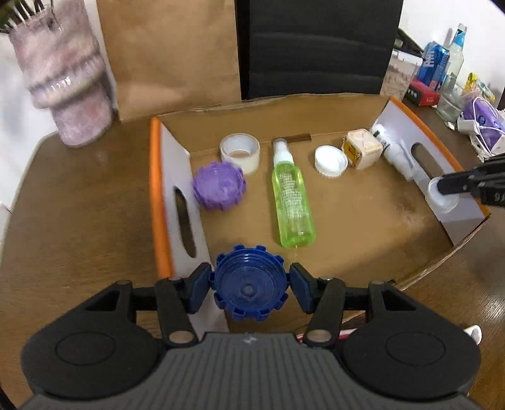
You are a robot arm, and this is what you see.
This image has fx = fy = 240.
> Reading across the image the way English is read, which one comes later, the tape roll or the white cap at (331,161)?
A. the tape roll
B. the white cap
B. the white cap
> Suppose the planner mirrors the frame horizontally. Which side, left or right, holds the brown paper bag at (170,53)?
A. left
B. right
B. right
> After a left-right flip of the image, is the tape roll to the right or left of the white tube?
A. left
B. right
B. right
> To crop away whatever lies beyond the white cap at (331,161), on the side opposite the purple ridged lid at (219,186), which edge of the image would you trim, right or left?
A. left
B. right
B. right
